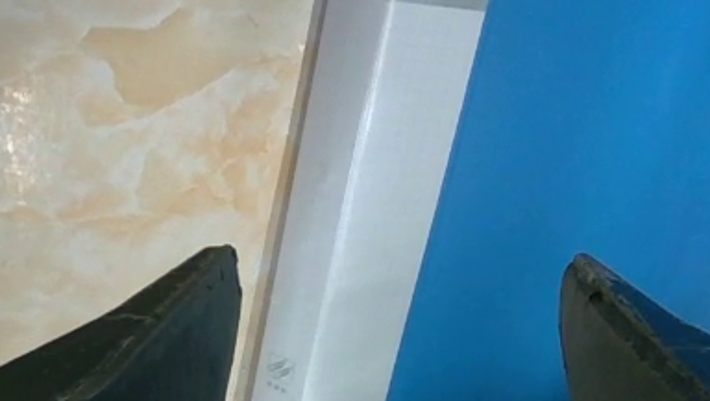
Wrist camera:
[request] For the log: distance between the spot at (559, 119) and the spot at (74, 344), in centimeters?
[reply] 22.1 cm
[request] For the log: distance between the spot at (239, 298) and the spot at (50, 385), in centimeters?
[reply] 6.7 cm
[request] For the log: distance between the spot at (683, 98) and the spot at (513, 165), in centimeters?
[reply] 8.6 cm
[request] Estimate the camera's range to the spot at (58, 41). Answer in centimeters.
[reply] 22.5 cm
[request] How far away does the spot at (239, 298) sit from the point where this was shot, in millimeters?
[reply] 153 mm
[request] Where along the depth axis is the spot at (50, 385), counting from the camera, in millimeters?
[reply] 87 mm
